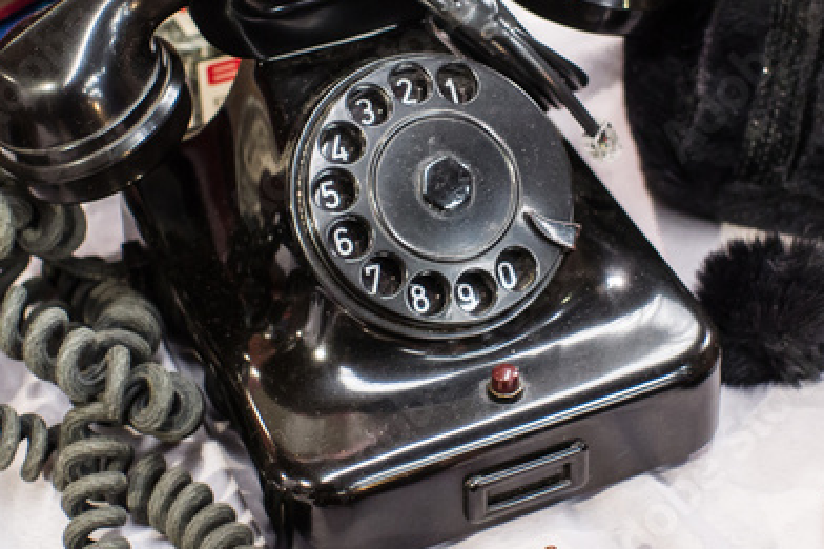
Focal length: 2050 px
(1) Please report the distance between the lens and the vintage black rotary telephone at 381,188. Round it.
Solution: around 0.64 metres
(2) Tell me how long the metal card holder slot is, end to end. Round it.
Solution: around 0.04 metres
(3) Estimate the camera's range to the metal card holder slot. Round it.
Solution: around 0.64 metres
